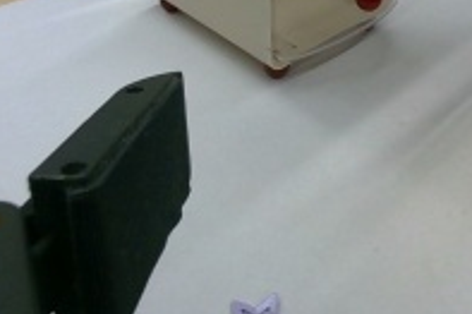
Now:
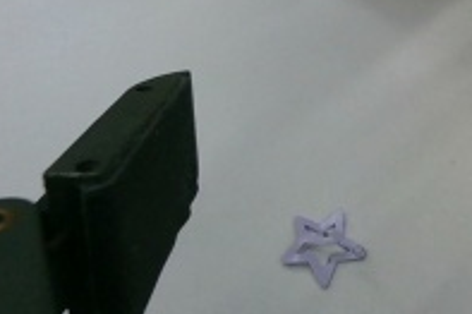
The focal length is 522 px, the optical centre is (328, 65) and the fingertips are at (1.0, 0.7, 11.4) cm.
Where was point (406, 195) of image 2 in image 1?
[335, 279]
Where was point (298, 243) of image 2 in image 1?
out of view
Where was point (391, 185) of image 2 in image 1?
[322, 271]
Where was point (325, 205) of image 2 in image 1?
[260, 290]
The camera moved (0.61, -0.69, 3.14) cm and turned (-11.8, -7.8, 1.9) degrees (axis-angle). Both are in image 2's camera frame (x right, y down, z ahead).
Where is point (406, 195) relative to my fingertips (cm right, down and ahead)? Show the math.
In image 1: (335, 279)
Lens distortion: small
Without the rotation = (335, 279) rotated by (11.8, 7.8, -1.9) degrees = (409, 162)
Parallax in y = 162 - 195 = -33 px
Pixels from centre = 162 - 65 = 97 px
Depth = (focal length * move down - pixels from centre * move ahead) / parallax = (522 * (-0.69) - 97 * 3.14) / (-33) = (-360.18 - 304.58) / (-33) = -664.76 / (-33) = 20.1 cm
Right of the camera = (x - centre x) * depth / focal length = (406 - 328) * 20.1 / 522 = 3.0 cm
Down from the camera = (y - centre y) * depth / focal length = (195 - 65) * 20.1 / 522 = 5.0 cm
From the fingertips = (right, down, depth) - fingertips = (3.0, 5.0, 20.1) - (1.0, 0.7, 11.4) = (2.0, 4.3, 8.7) cm
Between the fingers? no
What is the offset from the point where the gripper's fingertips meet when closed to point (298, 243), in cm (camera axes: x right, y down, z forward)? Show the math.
In image 1: out of view, so can't triangulate
Depth ≈ 19.8 cm
Right of the camera = (x - centre x) * depth / focal length = (298 - 328) * 19.8 / 522 = -1.1 cm
Down from the camera = (y - centre y) * depth / focal length = (243 - 65) * 19.8 / 522 = 6.8 cm
From the fingertips = (right, down, depth) - fingertips = (-1.1, 6.8, 19.8) - (1.0, 0.7, 11.4) = (-2.1, 6.1, 8.4) cm
Between the fingers? no
